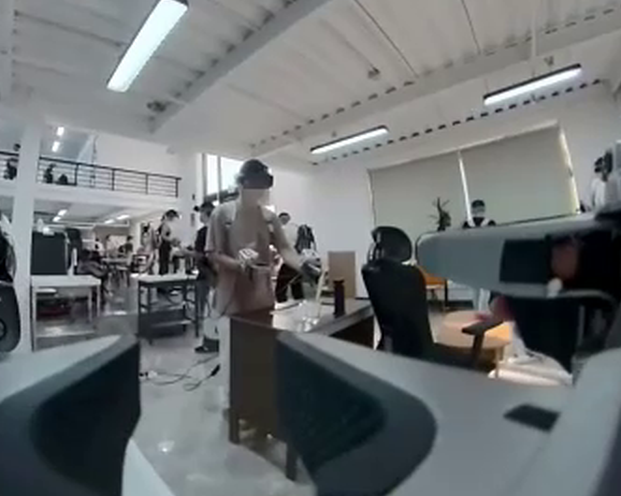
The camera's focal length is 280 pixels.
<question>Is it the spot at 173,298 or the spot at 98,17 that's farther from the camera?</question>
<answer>spot at 173,298</answer>
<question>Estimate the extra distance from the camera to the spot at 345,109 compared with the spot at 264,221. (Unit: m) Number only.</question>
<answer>1.92</answer>
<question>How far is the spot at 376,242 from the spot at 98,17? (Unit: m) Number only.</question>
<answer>2.43</answer>
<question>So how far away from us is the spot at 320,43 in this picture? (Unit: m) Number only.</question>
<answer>2.20</answer>
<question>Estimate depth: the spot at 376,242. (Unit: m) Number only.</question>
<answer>1.50</answer>
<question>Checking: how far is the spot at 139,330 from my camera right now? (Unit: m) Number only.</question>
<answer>3.04</answer>
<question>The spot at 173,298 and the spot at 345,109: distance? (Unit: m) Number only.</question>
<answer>3.59</answer>
